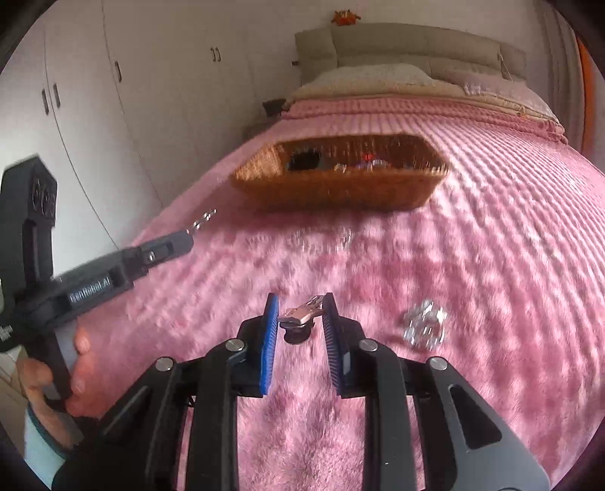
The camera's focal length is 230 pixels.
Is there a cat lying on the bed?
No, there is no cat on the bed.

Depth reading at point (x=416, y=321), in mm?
Around 163mm

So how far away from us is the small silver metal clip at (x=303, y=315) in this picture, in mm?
Around 113mm

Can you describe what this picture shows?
A black gripper holds a small shiny object above a pink-covered bed with a brown open container and a few small shiny items on it, while a hand holds another black gripper at the left.

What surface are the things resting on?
A bed with a pink cover

